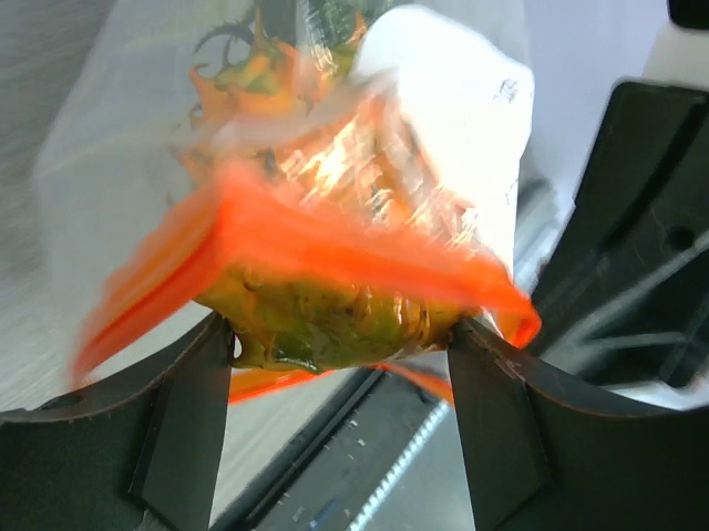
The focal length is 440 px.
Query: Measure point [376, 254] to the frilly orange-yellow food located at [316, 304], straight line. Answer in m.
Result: Around 0.024 metres.
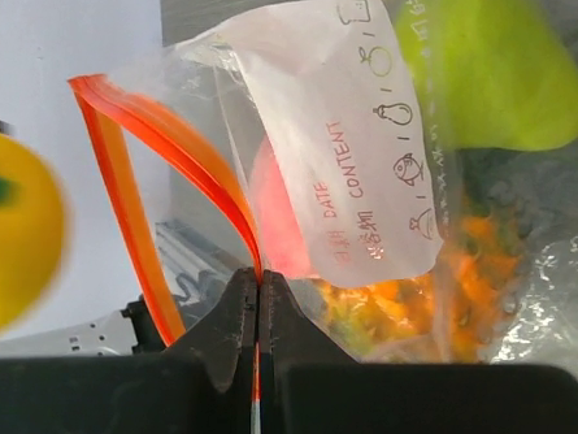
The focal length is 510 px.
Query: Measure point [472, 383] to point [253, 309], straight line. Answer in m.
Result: Around 0.081 metres.
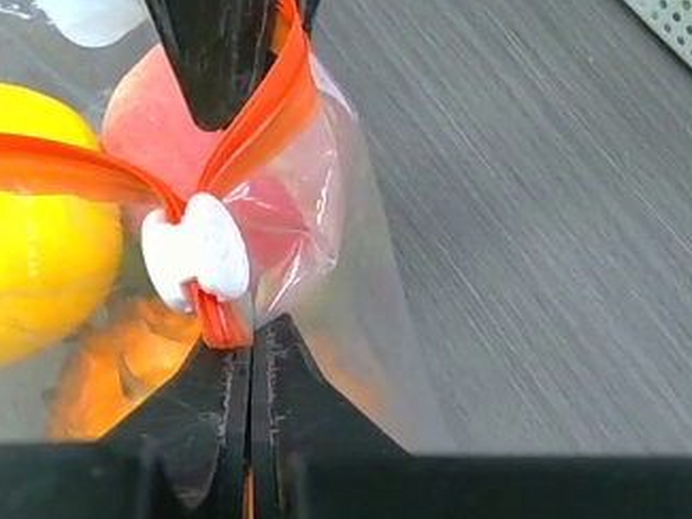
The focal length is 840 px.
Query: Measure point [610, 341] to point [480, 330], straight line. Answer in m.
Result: Around 0.065 metres.
